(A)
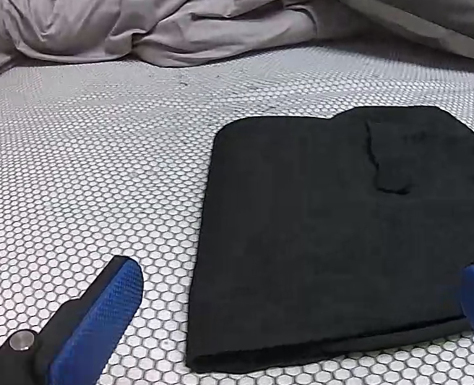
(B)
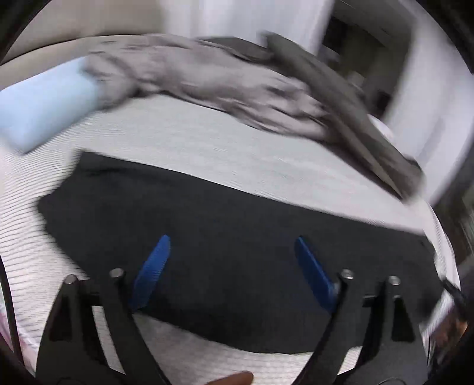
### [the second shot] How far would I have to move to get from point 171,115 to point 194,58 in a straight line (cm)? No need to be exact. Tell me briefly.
approx 36 cm

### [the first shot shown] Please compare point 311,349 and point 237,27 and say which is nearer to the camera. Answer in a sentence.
Point 311,349 sits closer.

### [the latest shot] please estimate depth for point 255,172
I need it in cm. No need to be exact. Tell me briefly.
Estimated at 46 cm.

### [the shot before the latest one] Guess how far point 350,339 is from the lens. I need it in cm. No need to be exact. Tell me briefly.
Approximately 27 cm.

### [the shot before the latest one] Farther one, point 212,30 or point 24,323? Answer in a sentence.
The more distant is point 212,30.

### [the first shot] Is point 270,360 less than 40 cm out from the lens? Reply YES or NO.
YES.

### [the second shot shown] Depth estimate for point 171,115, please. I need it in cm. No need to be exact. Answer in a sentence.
It's about 57 cm away.

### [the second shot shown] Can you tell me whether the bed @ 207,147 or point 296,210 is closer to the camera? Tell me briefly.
Point 296,210, by the look of it.

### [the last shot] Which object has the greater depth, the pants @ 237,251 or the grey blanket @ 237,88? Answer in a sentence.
It would be the grey blanket.

